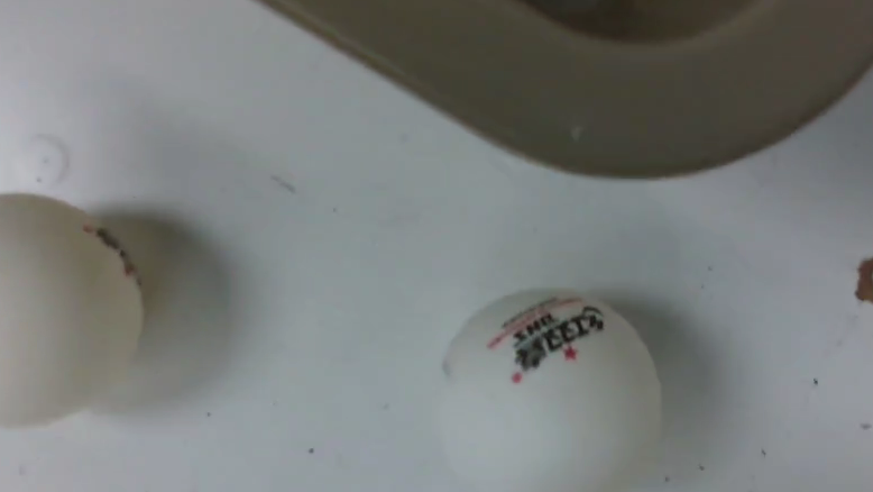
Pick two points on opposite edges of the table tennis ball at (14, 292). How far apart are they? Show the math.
Physical span ≈ 3.8 cm
Opposite edges: (14, 194), (14, 426)
Span in the image = 426 − 194 = 232 px
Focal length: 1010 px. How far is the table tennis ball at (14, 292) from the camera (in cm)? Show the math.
Depth = focal length × physical span / span in the image = 1010 × 3.8 / 232 = 16.5 cm
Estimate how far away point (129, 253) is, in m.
0.20
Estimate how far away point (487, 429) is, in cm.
16.5
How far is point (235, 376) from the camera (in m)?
0.20
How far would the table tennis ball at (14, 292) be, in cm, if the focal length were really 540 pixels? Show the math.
Depth = focal length × physical span / span in the image = 540 × 3.8 / 232 = 8.8 cm
